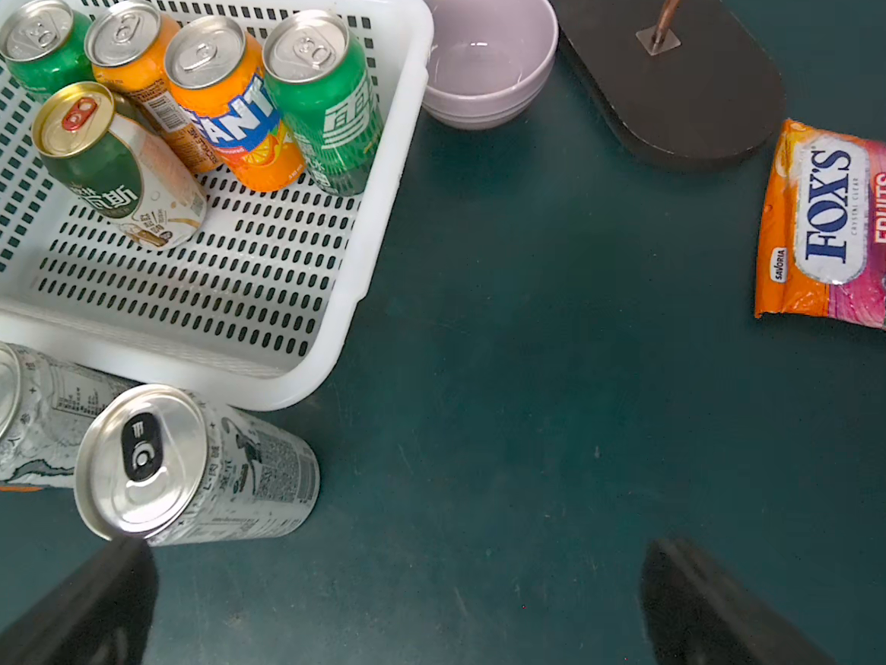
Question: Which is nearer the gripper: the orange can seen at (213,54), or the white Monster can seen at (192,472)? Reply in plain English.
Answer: The white Monster can sits closer.

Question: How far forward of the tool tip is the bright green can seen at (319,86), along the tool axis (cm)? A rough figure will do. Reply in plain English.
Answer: About 26 cm along the axis.

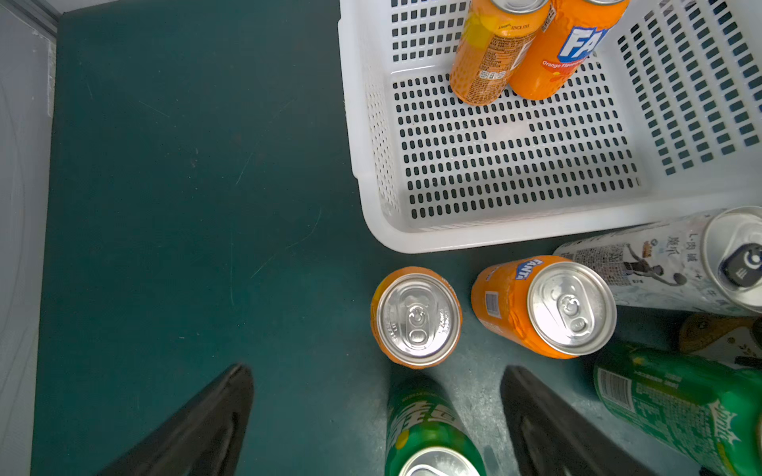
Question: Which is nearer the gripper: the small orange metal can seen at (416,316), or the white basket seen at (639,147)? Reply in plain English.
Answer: The small orange metal can sits closer.

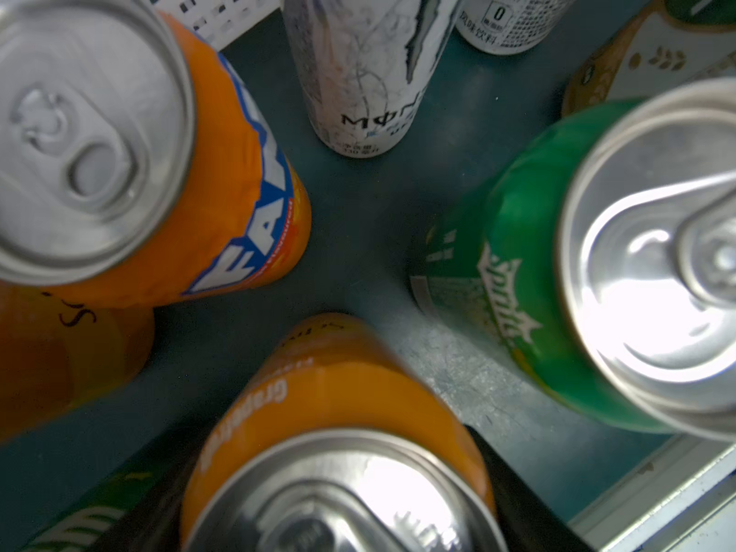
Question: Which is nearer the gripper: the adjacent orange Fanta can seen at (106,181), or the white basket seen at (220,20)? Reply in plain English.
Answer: The adjacent orange Fanta can sits closer.

